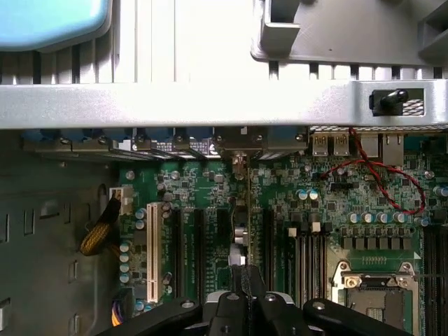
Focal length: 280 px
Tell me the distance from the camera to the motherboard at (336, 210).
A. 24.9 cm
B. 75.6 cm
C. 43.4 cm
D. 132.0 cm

A

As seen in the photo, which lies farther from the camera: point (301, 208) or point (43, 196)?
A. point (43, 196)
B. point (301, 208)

B

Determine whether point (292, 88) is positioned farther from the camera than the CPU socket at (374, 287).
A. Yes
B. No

B

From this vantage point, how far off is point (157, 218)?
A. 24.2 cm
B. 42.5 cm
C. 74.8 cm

A

